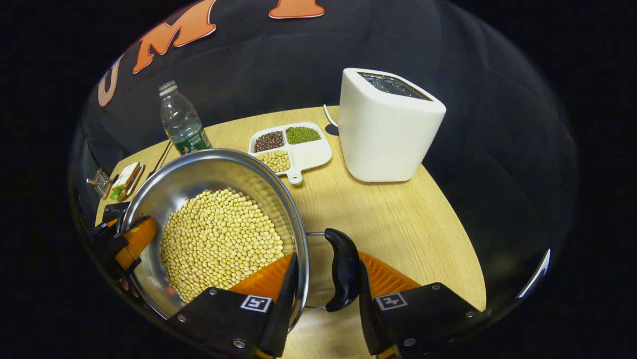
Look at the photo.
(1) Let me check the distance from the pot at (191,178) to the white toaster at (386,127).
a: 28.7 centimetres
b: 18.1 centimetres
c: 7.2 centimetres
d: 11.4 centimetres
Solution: a
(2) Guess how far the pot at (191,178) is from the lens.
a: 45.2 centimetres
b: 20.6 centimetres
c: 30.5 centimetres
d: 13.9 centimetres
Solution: b
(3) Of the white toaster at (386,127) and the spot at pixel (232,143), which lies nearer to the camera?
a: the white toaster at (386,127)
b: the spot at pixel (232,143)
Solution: a
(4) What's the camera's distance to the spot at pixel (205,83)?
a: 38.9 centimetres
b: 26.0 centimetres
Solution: a
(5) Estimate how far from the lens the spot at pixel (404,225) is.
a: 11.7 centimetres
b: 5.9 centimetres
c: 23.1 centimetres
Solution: c
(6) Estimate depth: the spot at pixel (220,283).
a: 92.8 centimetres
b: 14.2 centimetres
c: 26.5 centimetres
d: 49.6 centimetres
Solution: b
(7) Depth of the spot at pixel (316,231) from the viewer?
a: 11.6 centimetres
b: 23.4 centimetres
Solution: b
